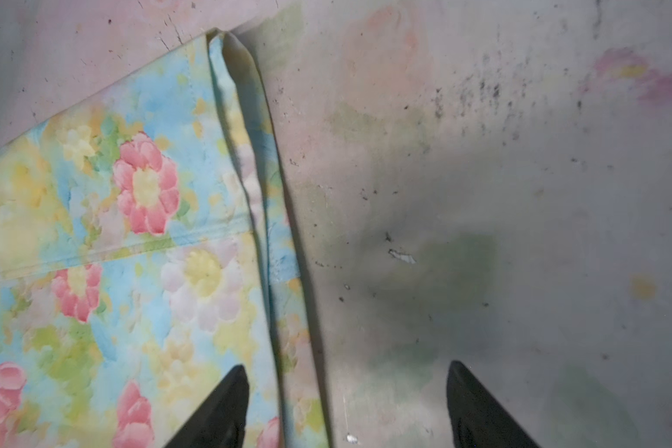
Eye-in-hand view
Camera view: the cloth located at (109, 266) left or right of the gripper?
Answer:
Left.
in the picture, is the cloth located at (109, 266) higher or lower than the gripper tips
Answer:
Higher.
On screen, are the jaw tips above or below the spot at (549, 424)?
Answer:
Above.
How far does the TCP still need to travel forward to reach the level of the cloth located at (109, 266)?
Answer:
8.2 cm.
